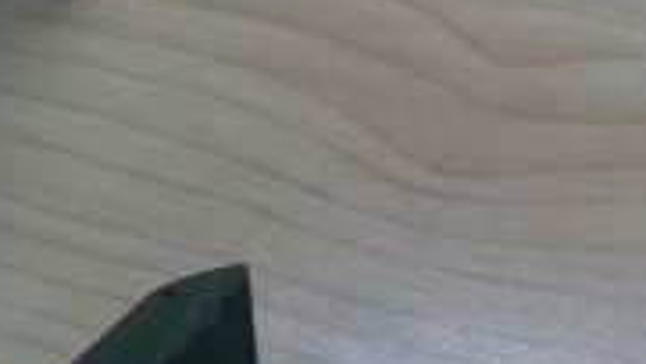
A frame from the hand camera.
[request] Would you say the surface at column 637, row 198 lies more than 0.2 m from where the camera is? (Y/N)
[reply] N
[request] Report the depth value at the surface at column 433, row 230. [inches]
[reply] about 4.7 in
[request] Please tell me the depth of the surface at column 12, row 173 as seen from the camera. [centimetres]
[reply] about 14.0 cm
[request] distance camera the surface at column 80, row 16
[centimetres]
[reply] about 15.7 cm
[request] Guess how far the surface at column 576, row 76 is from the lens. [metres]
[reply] about 0.131 m
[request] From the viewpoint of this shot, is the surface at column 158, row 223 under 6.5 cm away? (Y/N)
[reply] N
